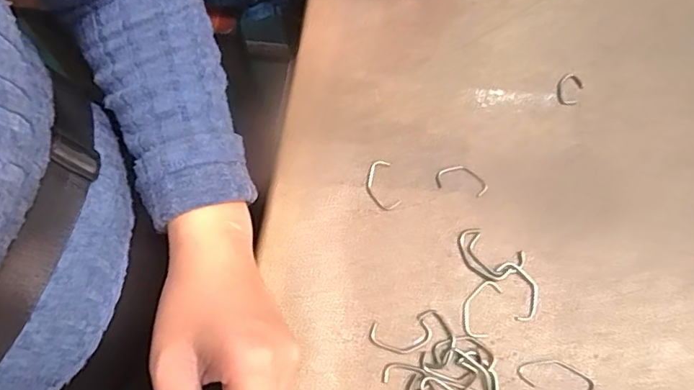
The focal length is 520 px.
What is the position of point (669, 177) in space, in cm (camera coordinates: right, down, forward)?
(20.0, -1.1, 33.0)

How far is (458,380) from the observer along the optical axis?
0.289 meters

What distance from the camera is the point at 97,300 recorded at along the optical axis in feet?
0.931

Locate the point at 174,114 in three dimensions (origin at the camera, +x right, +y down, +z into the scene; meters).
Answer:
(-0.094, -0.044, 0.274)

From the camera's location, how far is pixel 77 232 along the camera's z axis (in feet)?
0.889

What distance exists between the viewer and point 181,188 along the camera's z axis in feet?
0.872

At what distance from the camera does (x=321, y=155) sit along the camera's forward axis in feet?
1.072

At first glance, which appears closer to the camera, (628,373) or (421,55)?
(628,373)

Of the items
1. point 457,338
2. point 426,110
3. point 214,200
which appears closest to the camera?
point 214,200

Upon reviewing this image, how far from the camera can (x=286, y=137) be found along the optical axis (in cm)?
33.0

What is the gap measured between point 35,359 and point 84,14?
0.186 m

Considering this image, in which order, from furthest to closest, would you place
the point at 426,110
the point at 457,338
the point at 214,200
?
the point at 426,110 > the point at 457,338 > the point at 214,200

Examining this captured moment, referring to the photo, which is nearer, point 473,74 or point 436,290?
point 436,290

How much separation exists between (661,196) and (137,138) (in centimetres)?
31.4

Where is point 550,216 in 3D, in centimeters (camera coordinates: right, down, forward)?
(12.3, 1.3, 31.8)

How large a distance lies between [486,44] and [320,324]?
0.710 feet

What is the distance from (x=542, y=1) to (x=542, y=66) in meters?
0.056

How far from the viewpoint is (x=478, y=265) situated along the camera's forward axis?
12.14 inches

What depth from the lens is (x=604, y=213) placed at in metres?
0.320

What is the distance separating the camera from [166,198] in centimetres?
26.7

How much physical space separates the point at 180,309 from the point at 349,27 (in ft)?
0.715

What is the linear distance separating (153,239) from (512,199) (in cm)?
22.2

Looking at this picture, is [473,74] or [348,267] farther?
[473,74]
